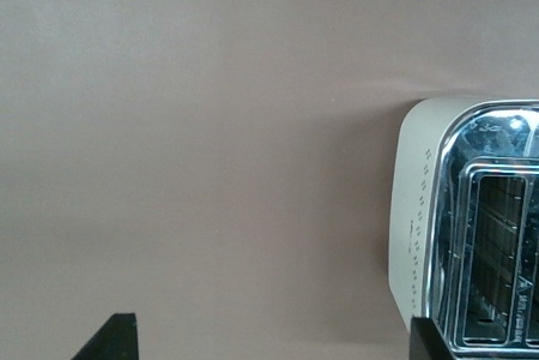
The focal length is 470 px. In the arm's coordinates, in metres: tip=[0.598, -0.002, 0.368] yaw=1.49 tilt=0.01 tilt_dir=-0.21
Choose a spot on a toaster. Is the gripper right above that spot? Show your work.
Toaster: at (522, 247)
Where the gripper would land: (296, 168)
Error right in the picture ≈ 0.178 m
Error up in the picture ≈ -0.037 m
Picture right, in the arm's axes = (cos(yaw), sin(yaw)) = (cos(1.49), sin(1.49)) = (0.081, 0.997)
Picture up, in the arm's axes = (-sin(yaw), cos(yaw)) = (-0.997, 0.081)
Move = error right · picture right + error up · picture up = 0.178 · (0.081, 0.997) + (-0.037) · (-0.997, 0.081) = (0.051, 0.174) m
Goal = tip + move = (0.598, -0.002) + (0.051, 0.174) = (0.649, 0.172) m
Length of the move = √(0.051² + 0.174²) = 0.181 m
Lined up (within 0.02 m)? 0.181 ≥ 0.02, so no
